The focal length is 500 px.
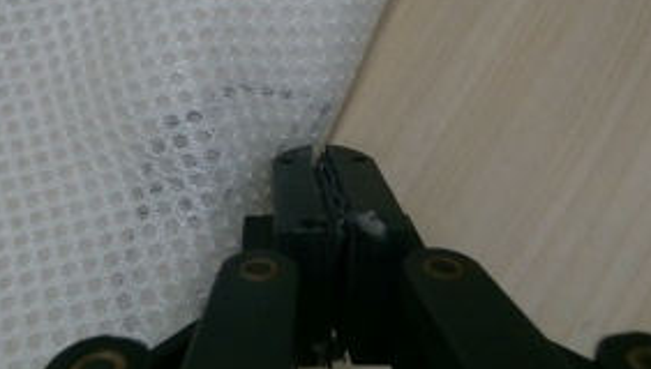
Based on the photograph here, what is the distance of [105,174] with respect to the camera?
9.5cm

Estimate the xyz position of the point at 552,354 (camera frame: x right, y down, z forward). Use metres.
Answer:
(0.024, 0.018, 0.057)

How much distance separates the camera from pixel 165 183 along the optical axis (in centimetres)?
9.6

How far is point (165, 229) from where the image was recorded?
0.313 ft

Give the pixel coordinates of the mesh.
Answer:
(24,49)

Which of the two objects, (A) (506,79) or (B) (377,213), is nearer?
(B) (377,213)

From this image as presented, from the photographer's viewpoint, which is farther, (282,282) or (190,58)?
(190,58)

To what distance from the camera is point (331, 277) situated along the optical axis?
0.080m

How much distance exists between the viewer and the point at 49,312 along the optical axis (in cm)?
9.0

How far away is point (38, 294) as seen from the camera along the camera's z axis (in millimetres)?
92

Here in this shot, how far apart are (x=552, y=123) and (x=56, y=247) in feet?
0.385

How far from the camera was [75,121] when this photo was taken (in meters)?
0.096

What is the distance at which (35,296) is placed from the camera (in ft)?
0.301

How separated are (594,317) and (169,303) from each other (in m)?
0.098

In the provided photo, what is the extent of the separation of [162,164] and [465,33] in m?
0.080

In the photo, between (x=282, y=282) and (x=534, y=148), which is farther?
(x=534, y=148)

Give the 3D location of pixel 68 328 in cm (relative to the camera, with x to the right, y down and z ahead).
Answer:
(-4.8, 2.7, 9.0)

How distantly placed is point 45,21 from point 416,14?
9.3 centimetres
